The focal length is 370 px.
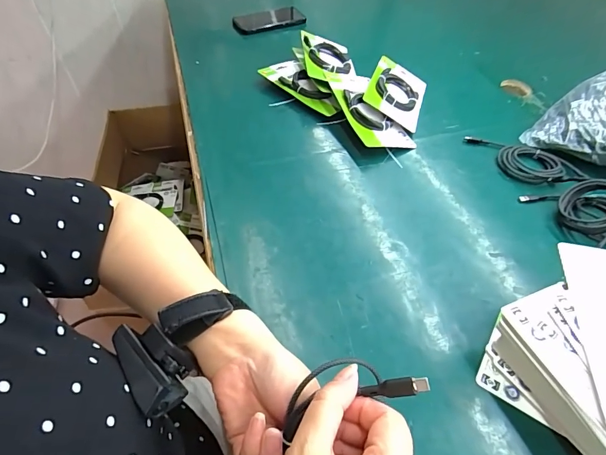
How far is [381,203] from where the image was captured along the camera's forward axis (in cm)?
51.5

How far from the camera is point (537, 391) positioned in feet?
1.155

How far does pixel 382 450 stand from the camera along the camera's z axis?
0.195m

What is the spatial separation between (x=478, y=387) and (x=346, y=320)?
0.462 ft

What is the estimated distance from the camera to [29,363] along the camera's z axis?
0.681 feet

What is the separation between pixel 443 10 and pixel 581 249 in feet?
4.088

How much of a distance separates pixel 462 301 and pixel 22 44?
1.276 meters

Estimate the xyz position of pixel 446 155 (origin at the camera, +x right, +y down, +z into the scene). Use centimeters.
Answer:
(22.4, -11.3, 58.7)

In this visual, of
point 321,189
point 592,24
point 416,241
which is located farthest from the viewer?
point 592,24

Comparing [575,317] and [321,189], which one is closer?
[575,317]

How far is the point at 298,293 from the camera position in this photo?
42.3 cm

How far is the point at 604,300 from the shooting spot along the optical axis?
1.140ft

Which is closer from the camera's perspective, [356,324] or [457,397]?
[457,397]

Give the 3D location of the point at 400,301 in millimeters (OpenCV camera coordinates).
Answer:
(108, 82, 417)

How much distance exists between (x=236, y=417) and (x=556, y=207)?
1.661ft

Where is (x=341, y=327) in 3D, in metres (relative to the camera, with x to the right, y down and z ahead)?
(0.041, 0.106, 0.397)

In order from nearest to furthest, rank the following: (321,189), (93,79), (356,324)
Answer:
1. (356,324)
2. (321,189)
3. (93,79)

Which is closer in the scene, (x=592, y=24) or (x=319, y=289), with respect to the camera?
(x=319, y=289)

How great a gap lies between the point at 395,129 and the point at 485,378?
38.8 centimetres

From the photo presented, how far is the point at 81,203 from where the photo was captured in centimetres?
30.8

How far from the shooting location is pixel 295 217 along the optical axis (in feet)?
1.612

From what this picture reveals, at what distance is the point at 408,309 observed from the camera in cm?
41.1

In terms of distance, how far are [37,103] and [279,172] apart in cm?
100.7
